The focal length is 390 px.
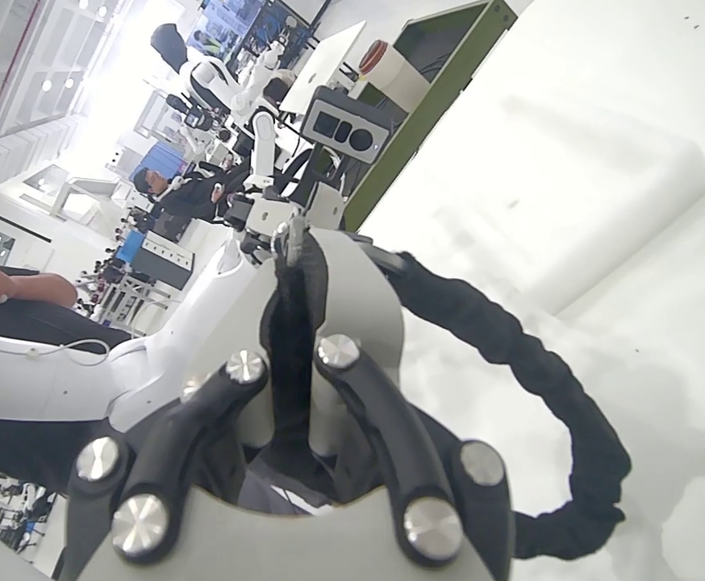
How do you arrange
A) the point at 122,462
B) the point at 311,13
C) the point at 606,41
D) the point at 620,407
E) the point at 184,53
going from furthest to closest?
the point at 311,13 > the point at 184,53 > the point at 606,41 > the point at 620,407 > the point at 122,462

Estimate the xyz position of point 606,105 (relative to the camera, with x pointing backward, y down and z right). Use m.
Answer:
(-0.411, -0.189, 0.260)

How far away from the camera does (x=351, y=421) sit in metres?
0.083

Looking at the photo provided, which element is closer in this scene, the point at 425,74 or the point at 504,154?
the point at 504,154

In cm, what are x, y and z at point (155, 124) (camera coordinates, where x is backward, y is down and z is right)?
(-502.6, -237.0, -277.8)

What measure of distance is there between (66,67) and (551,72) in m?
6.870

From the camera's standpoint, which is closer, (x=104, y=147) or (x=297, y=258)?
(x=297, y=258)

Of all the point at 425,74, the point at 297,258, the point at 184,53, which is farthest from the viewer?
the point at 184,53

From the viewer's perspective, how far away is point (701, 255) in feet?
0.982

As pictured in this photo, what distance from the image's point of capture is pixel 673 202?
309mm

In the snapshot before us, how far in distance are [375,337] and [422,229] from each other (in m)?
0.474

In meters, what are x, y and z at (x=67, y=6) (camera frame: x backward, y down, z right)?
(-4.470, -3.990, -3.933)

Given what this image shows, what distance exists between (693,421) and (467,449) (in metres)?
0.279

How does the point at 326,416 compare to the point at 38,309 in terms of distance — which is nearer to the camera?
the point at 326,416

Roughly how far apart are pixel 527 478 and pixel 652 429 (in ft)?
0.309

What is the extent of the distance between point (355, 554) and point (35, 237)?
22.575 feet

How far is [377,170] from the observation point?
2.418ft

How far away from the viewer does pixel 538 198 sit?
0.411 m

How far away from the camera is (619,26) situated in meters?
0.436

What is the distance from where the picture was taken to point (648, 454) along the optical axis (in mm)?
277

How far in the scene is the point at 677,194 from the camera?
1.002 ft

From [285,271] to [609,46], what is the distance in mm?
514

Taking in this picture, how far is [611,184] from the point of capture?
0.358 metres
